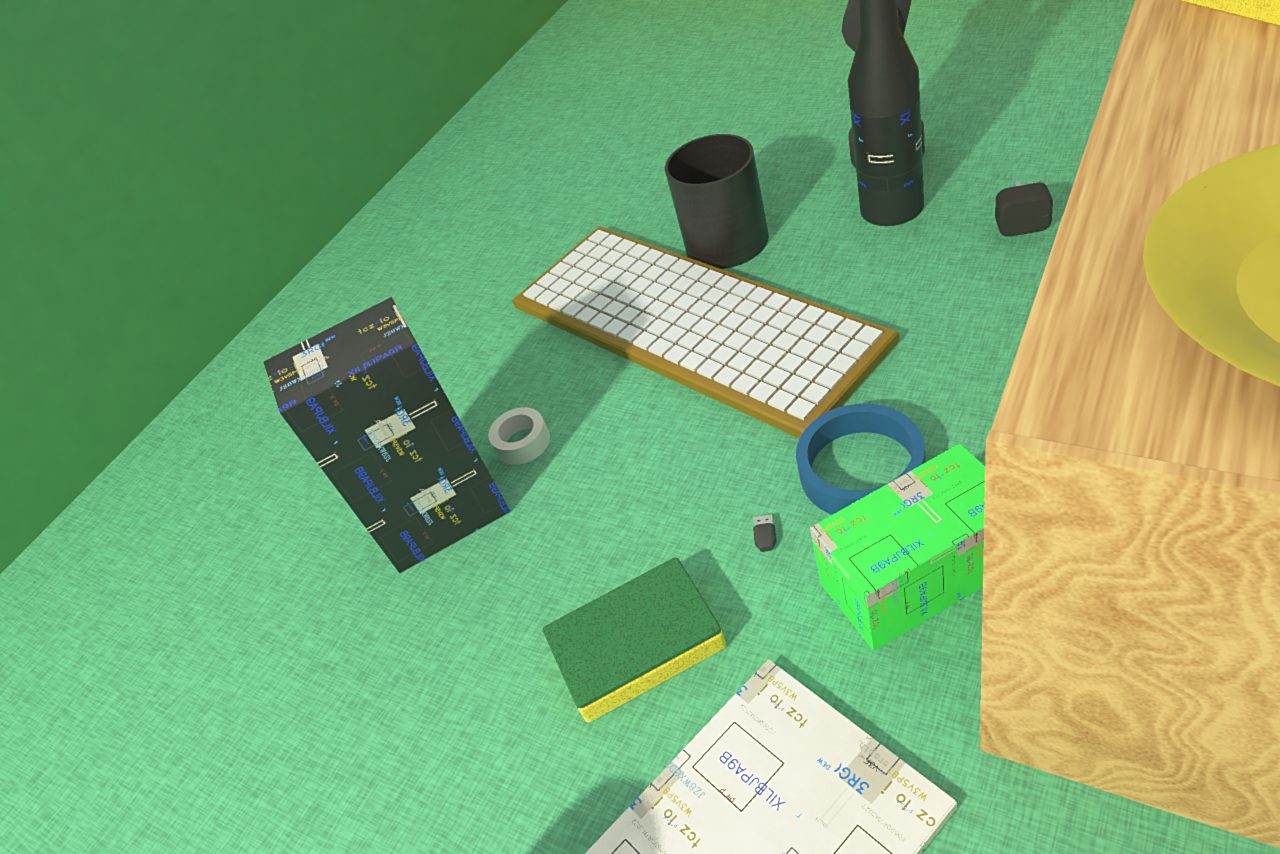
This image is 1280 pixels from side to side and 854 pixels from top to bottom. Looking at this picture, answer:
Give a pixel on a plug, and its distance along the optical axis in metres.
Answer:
[764, 533], 0.698 metres

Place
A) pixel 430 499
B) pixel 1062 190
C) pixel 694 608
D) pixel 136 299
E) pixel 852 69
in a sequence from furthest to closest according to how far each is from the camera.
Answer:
1. pixel 136 299
2. pixel 1062 190
3. pixel 852 69
4. pixel 430 499
5. pixel 694 608

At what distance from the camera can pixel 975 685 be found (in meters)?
0.593

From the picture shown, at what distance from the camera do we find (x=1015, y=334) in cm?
78.1

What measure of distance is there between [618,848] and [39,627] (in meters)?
0.570

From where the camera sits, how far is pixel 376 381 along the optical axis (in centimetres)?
65.3

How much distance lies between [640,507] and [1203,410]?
454 millimetres

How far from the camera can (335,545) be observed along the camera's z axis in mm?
807

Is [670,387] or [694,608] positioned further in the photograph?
[670,387]

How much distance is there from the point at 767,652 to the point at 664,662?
0.230ft

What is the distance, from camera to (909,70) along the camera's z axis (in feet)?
2.662

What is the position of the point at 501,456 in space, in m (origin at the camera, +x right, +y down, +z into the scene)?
(-0.118, 0.025, 0.819)

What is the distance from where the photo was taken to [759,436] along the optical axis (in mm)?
774

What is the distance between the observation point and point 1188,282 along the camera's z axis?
382 mm

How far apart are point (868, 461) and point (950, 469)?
0.360 ft

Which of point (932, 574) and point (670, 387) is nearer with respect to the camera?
point (932, 574)

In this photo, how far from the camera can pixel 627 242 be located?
3.178 ft

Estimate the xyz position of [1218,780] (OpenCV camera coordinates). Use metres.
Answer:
(0.285, 0.174, 0.475)
